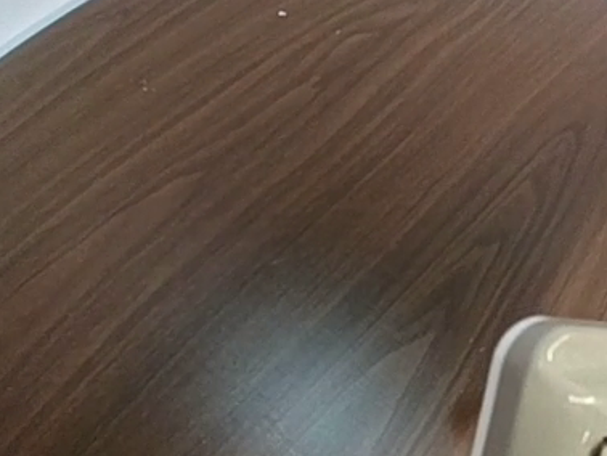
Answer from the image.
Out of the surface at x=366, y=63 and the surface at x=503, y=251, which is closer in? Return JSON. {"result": "surface at x=503, y=251"}
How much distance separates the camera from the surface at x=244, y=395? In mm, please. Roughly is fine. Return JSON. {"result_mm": 291}
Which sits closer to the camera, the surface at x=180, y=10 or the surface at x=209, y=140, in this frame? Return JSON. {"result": "surface at x=209, y=140"}
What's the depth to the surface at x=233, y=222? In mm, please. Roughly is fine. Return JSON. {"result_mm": 347}
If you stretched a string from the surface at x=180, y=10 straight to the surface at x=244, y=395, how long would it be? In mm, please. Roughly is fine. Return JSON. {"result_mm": 343}
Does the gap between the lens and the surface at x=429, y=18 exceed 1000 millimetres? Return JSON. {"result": false}
